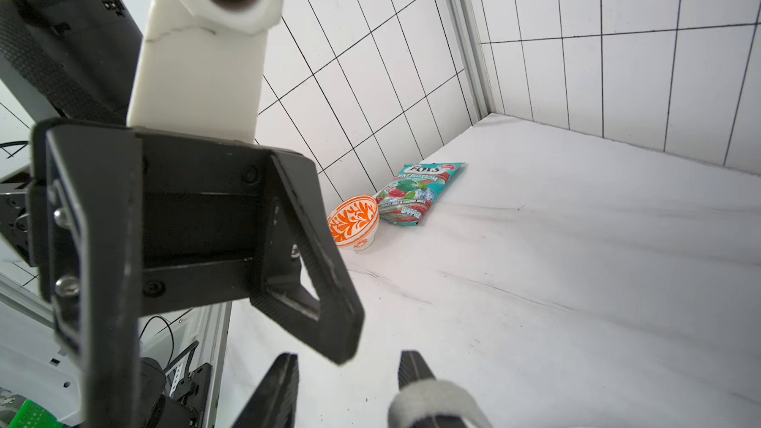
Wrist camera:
> With fingertips that can travel 26cm in a straight line, would the gripper manage to reach the orange patterned bowl located at column 355, row 217?
(1) Yes
(2) No
2
> Assuming the gripper does not move, does the packet need to slide leftward to line up with it?
(1) No
(2) Yes
2
